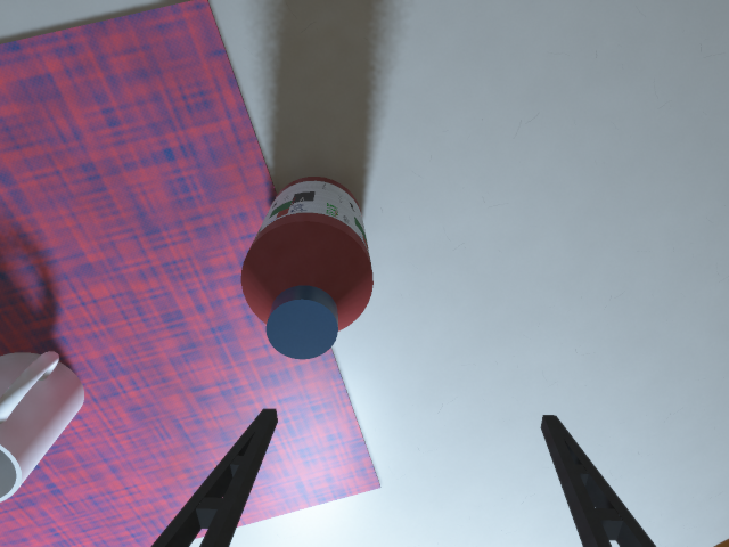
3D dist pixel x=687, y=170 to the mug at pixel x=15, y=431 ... 0.527 m
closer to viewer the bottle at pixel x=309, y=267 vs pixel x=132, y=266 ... the bottle at pixel x=309, y=267
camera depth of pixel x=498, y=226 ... 0.329 m
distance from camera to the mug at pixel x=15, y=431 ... 0.300 m
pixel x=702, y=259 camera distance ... 0.353 m
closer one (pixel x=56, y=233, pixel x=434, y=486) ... pixel x=56, y=233
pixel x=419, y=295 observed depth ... 0.352 m
